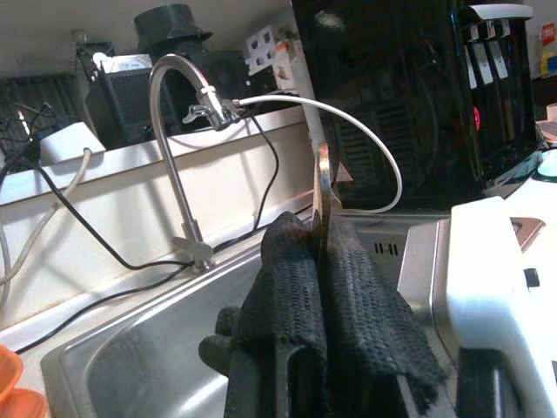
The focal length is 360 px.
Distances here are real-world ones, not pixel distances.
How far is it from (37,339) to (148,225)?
232 mm

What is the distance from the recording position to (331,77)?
0.662m

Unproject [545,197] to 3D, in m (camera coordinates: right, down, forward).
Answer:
(0.406, -0.020, 0.539)

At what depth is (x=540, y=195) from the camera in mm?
551

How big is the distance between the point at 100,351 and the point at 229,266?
0.236 meters

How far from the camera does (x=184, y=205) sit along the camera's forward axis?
60.1 centimetres

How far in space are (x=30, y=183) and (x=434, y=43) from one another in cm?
61.7

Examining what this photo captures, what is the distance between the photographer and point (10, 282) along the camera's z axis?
1.668 feet

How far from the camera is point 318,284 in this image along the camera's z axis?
0.070m

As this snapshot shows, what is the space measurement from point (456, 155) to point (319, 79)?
0.291 meters

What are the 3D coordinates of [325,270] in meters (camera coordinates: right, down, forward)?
(0.009, 0.012, 0.071)

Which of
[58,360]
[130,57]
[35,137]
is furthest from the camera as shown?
[130,57]

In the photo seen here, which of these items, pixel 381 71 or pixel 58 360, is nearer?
pixel 58 360

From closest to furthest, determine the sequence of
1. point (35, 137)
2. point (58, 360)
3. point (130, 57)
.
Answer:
point (58, 360) < point (35, 137) < point (130, 57)

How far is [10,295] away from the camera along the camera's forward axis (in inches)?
20.03

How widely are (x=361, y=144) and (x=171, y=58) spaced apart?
369 mm

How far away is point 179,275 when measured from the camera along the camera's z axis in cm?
63.0

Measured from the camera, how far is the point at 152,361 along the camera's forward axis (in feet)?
1.693

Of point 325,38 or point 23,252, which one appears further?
point 325,38

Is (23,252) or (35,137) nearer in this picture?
(23,252)

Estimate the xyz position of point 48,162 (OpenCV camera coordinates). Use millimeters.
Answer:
(-341, -70, 507)

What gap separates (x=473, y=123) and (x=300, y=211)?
1.371 ft

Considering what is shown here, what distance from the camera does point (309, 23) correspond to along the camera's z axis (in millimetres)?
654
